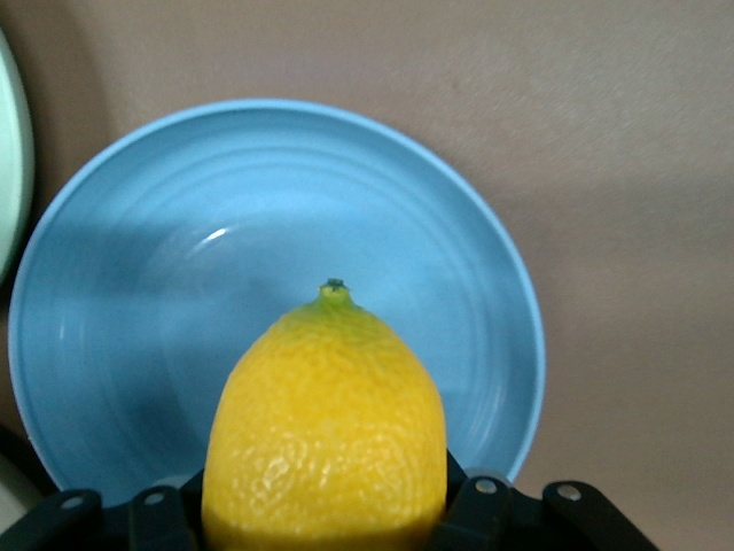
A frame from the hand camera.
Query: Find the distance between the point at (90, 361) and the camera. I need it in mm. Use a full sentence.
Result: The point at (90, 361) is at a depth of 173 mm.
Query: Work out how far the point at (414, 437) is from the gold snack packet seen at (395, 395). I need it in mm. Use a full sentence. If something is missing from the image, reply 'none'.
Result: none
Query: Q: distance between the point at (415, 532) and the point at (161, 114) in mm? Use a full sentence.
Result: The Euclidean distance from the point at (415, 532) to the point at (161, 114) measures 166 mm.
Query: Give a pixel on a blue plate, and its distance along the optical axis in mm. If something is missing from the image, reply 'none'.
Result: (149, 299), 173 mm
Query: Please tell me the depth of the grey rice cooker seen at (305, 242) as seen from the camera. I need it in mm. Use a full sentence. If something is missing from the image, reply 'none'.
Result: none
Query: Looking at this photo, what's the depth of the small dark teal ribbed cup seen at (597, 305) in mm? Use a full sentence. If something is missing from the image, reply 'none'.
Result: none
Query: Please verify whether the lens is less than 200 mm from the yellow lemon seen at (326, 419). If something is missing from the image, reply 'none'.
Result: yes
